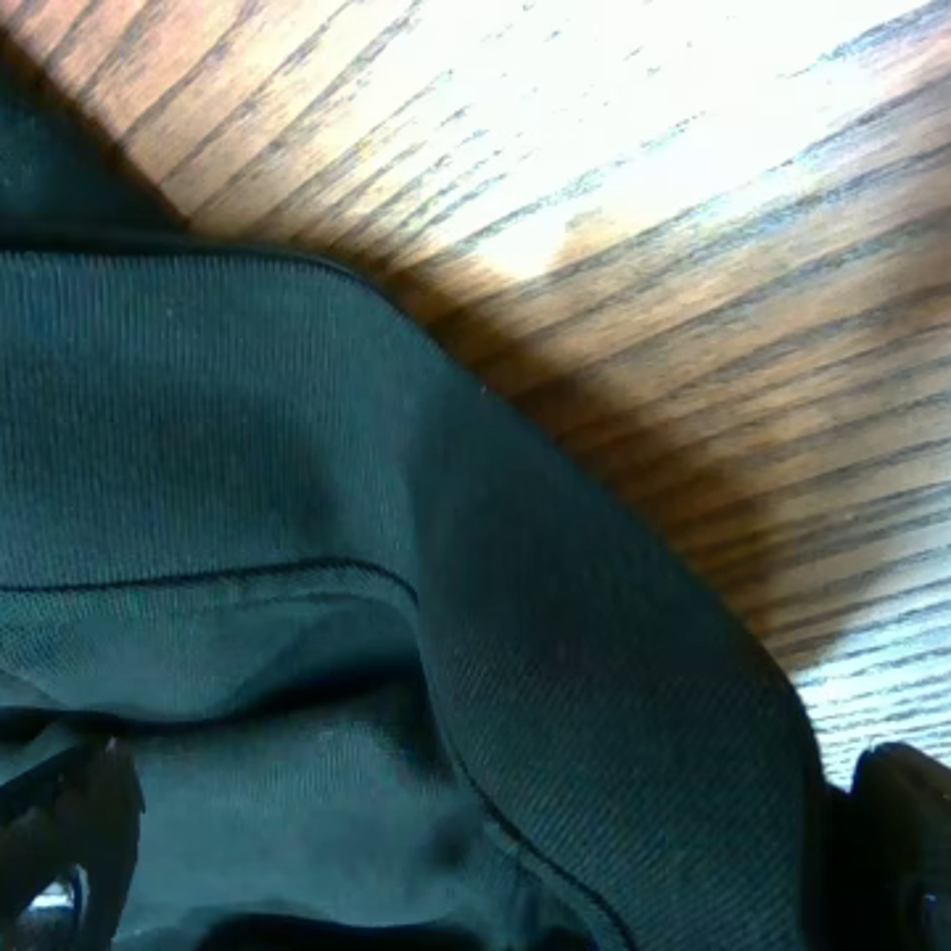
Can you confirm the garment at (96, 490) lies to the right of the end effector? No.
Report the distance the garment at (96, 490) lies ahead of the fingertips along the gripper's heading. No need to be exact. Around 6 centimeters.
